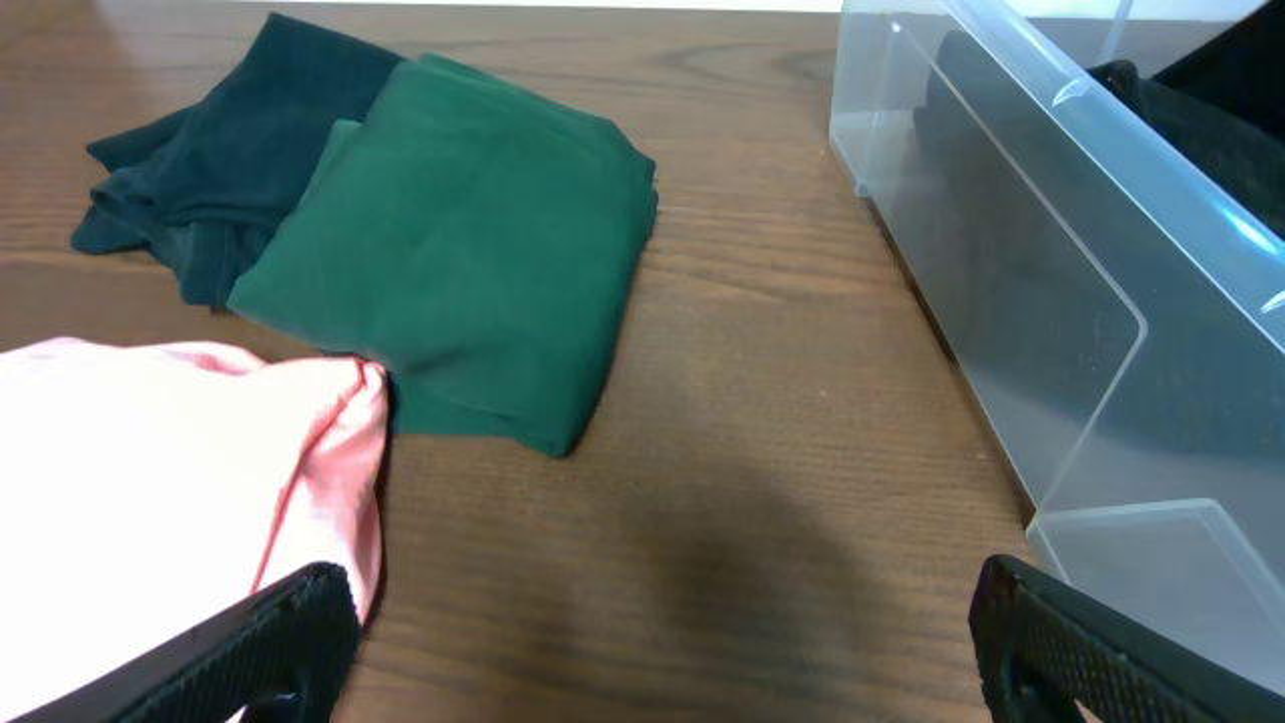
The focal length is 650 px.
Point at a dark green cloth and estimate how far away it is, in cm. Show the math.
Location: (448, 262)
Edge pixels: (304, 199), (620, 319)
Size in pixels = √((620 − 304)² + (319 − 199)²) = 338 px
Real size ≈ 12.4 cm
Distance = focal length × real size / size in pixels = 650 × 12.4 / 338 = 23.8 cm
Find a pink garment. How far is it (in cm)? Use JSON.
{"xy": [189, 452], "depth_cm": 20.1}
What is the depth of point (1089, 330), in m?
0.178
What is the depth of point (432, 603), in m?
0.218
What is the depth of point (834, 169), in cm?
38.2
